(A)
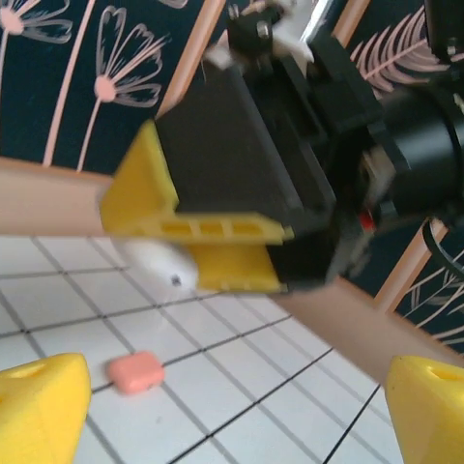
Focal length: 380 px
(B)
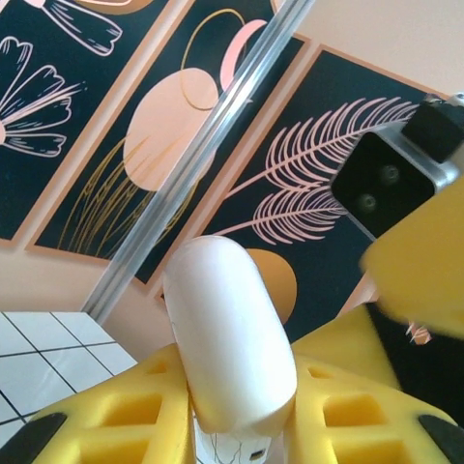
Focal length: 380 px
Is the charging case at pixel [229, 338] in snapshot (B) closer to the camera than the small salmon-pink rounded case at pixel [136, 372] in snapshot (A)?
yes
